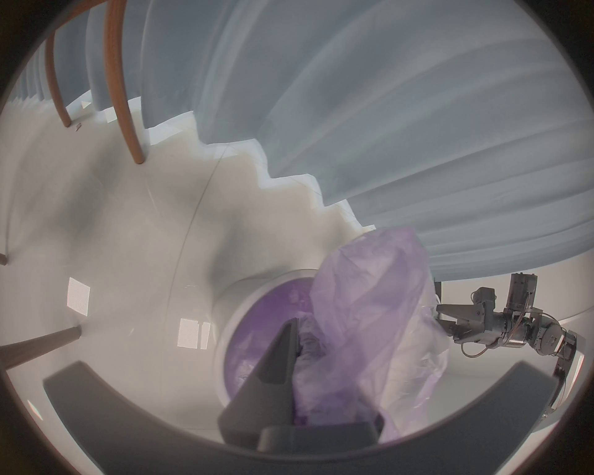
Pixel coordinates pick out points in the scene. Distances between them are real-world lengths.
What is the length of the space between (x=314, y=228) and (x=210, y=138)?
1.340ft

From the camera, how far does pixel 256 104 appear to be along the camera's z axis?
27.4cm

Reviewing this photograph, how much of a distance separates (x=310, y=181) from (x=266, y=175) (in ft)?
0.56

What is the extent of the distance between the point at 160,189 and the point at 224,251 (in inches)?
8.51

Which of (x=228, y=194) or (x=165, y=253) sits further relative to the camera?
(x=228, y=194)

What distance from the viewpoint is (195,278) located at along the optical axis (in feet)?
1.04

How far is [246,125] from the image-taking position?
0.33m

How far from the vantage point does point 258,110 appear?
296 mm

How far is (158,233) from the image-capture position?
0.923 ft

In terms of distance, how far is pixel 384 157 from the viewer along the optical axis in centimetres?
32.2

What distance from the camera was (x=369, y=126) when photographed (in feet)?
0.93

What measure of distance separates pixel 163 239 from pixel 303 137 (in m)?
0.37

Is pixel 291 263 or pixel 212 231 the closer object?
pixel 212 231

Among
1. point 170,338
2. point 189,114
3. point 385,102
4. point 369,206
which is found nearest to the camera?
point 385,102

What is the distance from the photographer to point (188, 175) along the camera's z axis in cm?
33.5

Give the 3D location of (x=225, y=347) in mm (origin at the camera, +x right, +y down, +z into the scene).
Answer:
(-68, 104, 126)

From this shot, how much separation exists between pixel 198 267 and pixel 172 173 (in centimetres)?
23.7

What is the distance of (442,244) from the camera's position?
2.019ft

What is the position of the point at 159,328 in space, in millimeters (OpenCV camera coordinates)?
(-292, 192, 245)

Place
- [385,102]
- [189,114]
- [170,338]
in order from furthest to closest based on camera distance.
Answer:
[189,114] > [170,338] > [385,102]

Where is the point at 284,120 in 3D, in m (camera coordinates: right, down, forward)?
(-0.027, -0.265, 0.308)

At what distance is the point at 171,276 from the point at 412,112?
0.60 meters

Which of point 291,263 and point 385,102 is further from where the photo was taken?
point 291,263
